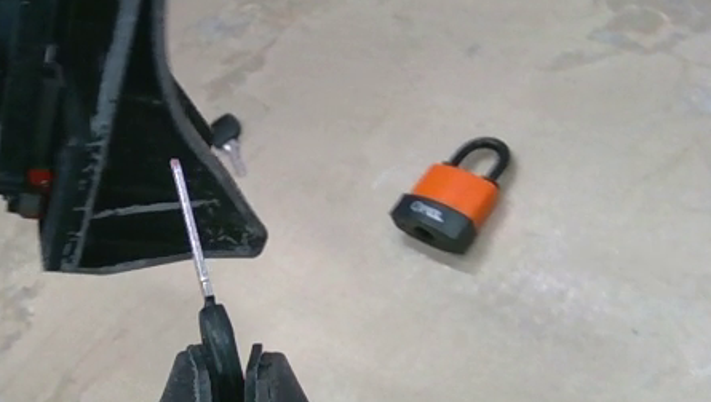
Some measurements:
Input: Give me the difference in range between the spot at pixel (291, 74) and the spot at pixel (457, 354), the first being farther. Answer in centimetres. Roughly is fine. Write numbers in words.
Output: seventeen centimetres
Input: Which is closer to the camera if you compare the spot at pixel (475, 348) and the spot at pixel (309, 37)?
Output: the spot at pixel (475, 348)
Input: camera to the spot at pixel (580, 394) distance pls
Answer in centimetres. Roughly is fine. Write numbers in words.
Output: thirty-three centimetres
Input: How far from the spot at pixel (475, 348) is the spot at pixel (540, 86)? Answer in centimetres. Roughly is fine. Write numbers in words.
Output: seventeen centimetres
